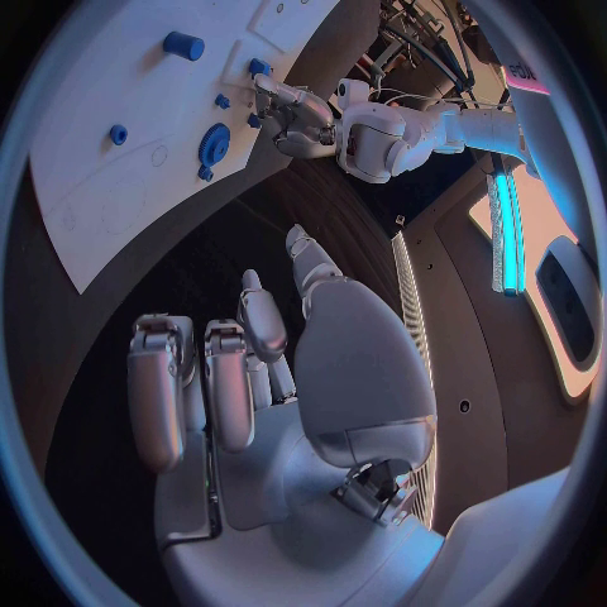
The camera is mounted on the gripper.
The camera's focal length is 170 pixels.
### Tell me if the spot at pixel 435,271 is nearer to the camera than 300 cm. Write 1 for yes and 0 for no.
1

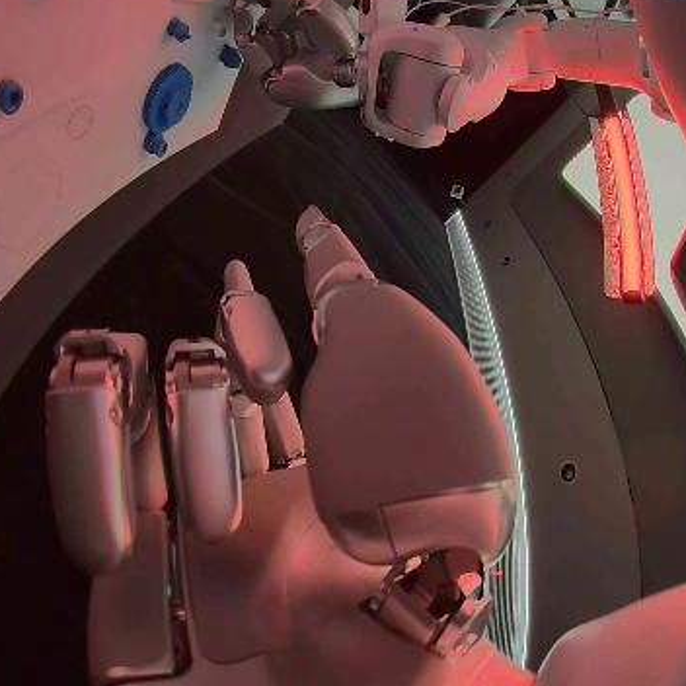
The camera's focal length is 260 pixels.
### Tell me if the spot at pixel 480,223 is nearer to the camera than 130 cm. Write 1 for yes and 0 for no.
0

